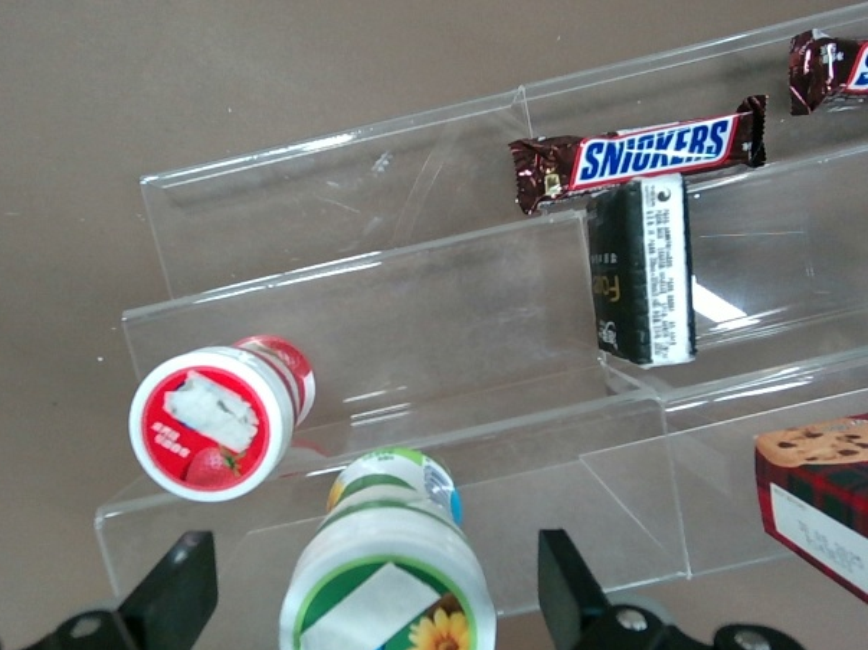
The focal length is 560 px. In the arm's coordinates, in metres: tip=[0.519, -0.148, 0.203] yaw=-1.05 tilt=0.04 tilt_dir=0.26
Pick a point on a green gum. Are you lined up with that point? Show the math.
Green gum: pixel (389, 591)
Going straight down, the gripper lands at: (379, 536)
Gap right in the image ≈ 0.004 m
Gap up in the image ≈ -0.005 m
Image right, in the arm's axes = (cos(yaw), sin(yaw)) = (cos(-1.05), sin(-1.05)) = (0.498, -0.867)
Image up, in the arm's axes = (-sin(yaw), cos(yaw)) = (0.867, 0.498)
Move = gap right × image right + gap up × image up = 0.004 × (0.498, -0.867) + (-0.005) × (0.867, 0.498) = (-0.002, -0.006) m
Goal = tip + move = (0.519, -0.148) + (-0.002, -0.006) = (0.517, -0.154) m
Distance to move = √((-0.002)² + (-0.006)²) = 0.006 m
Lined up (within 0.02 m)? 0.006 < 0.02, so yes
